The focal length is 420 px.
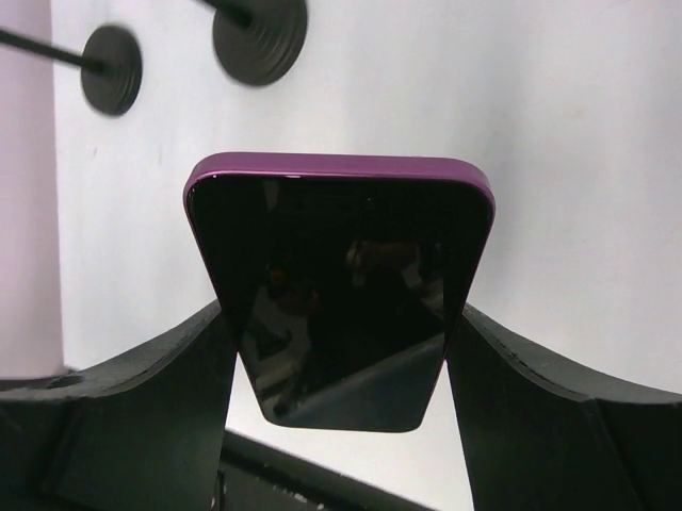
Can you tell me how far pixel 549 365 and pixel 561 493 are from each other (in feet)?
0.077

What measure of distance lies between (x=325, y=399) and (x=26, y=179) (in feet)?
2.264

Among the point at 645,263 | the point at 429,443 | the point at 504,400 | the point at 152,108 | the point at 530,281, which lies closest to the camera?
the point at 504,400

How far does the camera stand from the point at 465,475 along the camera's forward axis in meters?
0.337

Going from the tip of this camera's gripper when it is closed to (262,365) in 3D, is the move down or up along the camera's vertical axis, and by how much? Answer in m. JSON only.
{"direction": "down", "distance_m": 0.020}

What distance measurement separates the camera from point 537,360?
0.089 metres

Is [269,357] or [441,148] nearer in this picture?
[269,357]

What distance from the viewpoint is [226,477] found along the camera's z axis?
0.479 m

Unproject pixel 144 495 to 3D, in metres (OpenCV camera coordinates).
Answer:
(-0.039, 0.046, 0.079)

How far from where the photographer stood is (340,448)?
39.7 cm

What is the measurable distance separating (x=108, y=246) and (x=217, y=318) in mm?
533

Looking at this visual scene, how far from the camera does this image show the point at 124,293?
1.822ft

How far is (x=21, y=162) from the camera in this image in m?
0.620

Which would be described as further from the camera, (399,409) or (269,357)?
(399,409)

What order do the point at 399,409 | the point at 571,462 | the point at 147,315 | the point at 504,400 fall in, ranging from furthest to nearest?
the point at 147,315
the point at 399,409
the point at 504,400
the point at 571,462

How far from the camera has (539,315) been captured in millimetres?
300

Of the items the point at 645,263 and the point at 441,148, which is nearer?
the point at 645,263

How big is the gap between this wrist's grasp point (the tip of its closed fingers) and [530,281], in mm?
204

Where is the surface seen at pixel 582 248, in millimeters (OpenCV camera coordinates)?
(162, -7, 284)

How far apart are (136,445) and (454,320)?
0.084m

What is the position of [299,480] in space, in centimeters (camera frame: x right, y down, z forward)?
(-4.7, 23.0, 42.8)

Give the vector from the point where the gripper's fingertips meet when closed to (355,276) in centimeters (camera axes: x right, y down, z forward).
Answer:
(0.4, -1.2, -4.2)

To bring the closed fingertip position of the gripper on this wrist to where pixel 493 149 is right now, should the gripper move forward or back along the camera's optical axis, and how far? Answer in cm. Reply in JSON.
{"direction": "forward", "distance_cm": 15.8}

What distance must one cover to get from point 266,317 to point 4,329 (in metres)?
0.709

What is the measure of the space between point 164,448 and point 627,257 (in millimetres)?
292

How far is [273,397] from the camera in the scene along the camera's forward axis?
162 mm

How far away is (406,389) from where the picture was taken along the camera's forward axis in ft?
0.497
